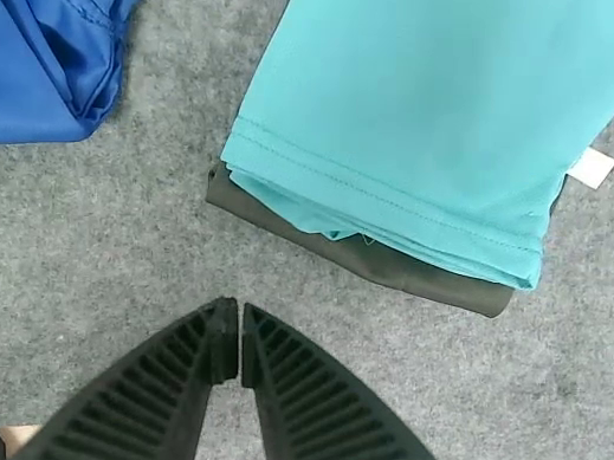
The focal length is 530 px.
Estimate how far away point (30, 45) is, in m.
0.21
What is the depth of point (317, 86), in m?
0.21
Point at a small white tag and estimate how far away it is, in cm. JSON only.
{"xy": [595, 167], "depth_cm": 22.1}
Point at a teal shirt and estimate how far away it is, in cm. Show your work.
Pixel: (441, 97)
Endpoints: (279, 22), (588, 145)
Size in pixels = √((588 − 279)² + (145 − 22)²) = 333 px
Physical size ≈ 13.5 cm
Depth = focal length × physical size / size in pixels = 530 × 13.5 / 333 = 21.5 cm
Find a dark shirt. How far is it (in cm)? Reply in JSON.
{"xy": [418, 282], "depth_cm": 25.4}
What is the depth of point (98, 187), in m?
0.25
